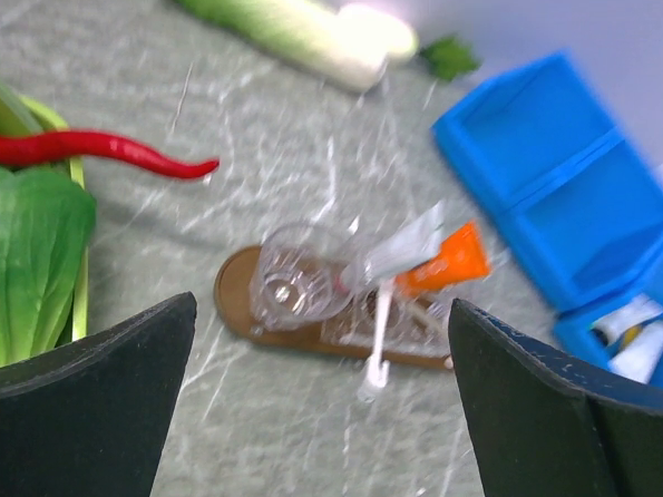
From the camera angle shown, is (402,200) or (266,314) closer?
(266,314)

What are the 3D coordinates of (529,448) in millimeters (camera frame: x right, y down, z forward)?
(39, 39, 84)

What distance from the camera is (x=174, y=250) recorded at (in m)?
0.438

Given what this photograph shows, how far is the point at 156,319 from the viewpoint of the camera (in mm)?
119

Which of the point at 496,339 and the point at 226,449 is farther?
the point at 226,449

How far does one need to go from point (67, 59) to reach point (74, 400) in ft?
1.667

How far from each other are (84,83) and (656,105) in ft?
2.826

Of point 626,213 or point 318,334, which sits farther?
point 626,213

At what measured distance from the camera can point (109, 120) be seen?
0.462m

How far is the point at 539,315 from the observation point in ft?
1.926

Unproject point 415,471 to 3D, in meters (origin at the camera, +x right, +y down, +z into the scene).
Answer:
(0.087, 0.232, 0.444)

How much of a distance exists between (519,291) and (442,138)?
0.234 m

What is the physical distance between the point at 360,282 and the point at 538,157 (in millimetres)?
487

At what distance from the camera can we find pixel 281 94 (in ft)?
1.839

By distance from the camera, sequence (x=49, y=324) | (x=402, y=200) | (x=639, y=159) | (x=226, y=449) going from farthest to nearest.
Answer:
(x=639, y=159), (x=402, y=200), (x=226, y=449), (x=49, y=324)

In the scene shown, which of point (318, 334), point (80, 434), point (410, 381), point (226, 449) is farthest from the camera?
point (410, 381)

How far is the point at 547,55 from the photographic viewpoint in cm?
62.2

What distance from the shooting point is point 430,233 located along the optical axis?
0.324 metres

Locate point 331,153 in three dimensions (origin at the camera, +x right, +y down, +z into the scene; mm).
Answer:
(0, -121, 556)

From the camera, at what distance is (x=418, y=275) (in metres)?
0.403

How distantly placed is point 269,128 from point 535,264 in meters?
0.384

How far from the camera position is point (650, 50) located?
642 millimetres

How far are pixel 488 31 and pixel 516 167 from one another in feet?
0.677
